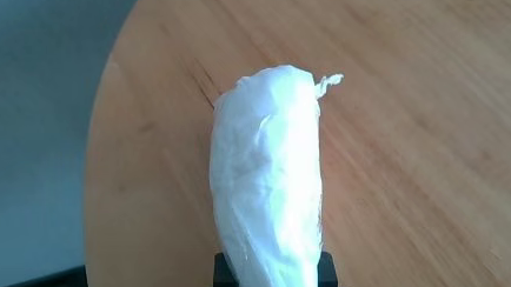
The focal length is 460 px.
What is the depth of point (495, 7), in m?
0.264
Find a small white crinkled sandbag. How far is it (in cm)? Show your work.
Location: (265, 177)
Opposite edges: (213, 203), (319, 213)
Span in the image = √((319 − 213)² + (213 − 203)²) = 106 px
Physical span ≈ 3.9 cm
Distance = focal length × physical span ÷ span in the image = 460 × 3.9 ÷ 106 = 16.9 cm
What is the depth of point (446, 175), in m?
0.211
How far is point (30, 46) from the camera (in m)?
0.487
